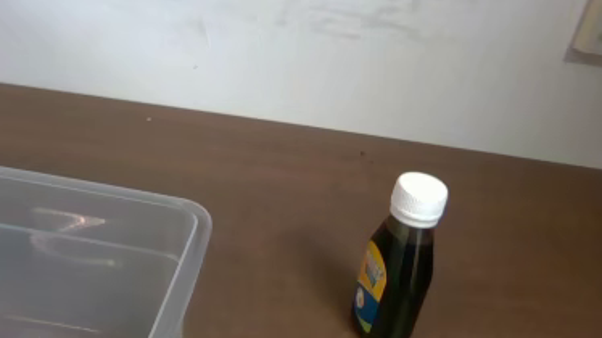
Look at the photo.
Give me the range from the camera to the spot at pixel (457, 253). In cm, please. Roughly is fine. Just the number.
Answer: 45
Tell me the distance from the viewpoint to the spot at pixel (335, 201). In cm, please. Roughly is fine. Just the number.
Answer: 50
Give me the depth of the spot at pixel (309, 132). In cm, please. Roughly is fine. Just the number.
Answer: 63
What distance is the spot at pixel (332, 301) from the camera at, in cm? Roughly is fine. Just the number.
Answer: 37
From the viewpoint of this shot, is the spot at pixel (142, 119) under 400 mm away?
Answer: No
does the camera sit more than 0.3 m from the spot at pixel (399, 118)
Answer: Yes
